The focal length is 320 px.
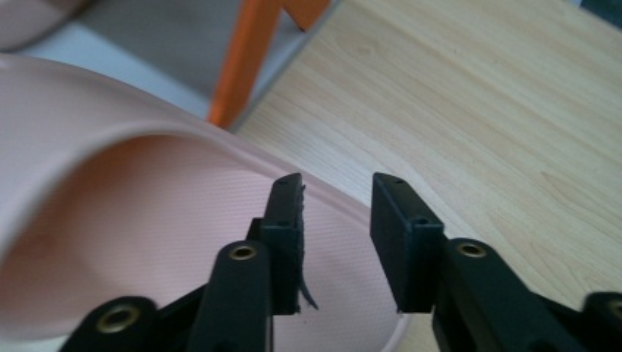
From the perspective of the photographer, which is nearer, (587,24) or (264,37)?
(264,37)

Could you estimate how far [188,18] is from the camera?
0.21 m

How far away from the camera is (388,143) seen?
217mm

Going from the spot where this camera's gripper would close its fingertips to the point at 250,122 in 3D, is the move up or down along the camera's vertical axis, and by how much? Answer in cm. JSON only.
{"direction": "up", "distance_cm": 4.1}

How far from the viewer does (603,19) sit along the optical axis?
11.46 inches

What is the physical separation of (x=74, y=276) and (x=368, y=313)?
0.15 m

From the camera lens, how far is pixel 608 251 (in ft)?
0.70

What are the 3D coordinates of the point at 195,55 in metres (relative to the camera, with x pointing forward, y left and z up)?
(0.206, 0.074, 0.078)

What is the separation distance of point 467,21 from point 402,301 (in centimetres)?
27.2

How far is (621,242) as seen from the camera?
218mm

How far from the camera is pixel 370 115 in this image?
222 mm

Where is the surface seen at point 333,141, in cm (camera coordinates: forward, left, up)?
(21.0, -1.5, 2.2)

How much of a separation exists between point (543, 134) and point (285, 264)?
25.2cm

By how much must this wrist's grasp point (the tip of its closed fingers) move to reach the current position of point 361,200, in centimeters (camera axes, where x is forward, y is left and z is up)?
(8.8, -2.3, -0.9)

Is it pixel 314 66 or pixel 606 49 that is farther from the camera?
pixel 606 49

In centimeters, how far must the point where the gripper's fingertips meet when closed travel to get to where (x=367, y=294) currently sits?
9.5

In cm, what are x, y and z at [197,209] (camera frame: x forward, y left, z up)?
(17.2, 6.1, -1.8)

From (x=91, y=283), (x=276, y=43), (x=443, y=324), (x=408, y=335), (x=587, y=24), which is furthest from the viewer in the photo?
(x=587, y=24)

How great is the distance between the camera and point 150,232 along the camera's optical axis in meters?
0.17

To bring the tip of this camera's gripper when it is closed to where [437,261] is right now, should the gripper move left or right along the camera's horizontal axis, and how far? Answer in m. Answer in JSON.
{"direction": "right", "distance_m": 0.020}

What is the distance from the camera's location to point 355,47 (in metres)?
0.24

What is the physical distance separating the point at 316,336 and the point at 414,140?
14.0 centimetres

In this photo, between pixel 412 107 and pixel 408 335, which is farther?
pixel 412 107

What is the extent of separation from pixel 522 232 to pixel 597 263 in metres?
0.05

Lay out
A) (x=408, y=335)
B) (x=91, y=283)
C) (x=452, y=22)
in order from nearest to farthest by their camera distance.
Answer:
(x=91, y=283) → (x=408, y=335) → (x=452, y=22)

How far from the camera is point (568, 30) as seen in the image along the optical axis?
0.28 m

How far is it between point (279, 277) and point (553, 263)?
0.21 meters
